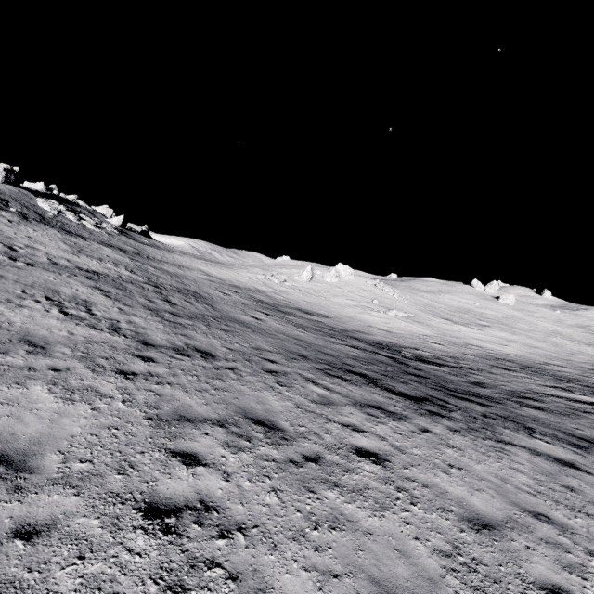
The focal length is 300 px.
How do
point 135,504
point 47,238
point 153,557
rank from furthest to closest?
point 47,238, point 135,504, point 153,557

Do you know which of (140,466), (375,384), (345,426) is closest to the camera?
(140,466)

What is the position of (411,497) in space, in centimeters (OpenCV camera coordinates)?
(210, 366, 543)

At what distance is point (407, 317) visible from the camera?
1447 inches

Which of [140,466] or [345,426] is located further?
[345,426]

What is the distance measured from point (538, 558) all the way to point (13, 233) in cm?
2707

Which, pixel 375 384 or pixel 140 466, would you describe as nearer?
pixel 140 466

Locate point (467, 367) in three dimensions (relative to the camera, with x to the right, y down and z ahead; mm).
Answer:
(11594, 4770, 20219)

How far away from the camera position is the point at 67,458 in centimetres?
436

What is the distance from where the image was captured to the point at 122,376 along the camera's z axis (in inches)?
275

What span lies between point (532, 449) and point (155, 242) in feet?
176

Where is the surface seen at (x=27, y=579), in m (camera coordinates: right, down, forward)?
(-2.61, 2.73, 2.87)

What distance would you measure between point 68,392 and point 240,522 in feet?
14.2

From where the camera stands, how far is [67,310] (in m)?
10.1

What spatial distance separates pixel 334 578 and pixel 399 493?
232cm

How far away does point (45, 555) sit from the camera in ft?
10.2

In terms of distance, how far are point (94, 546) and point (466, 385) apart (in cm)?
1635

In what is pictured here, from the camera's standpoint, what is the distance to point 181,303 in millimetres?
15812

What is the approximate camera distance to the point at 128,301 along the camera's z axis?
1301 cm

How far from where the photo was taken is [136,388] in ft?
21.8

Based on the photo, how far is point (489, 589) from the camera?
4.00 metres

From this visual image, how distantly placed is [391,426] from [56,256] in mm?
19502

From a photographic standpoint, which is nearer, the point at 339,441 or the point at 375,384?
the point at 339,441
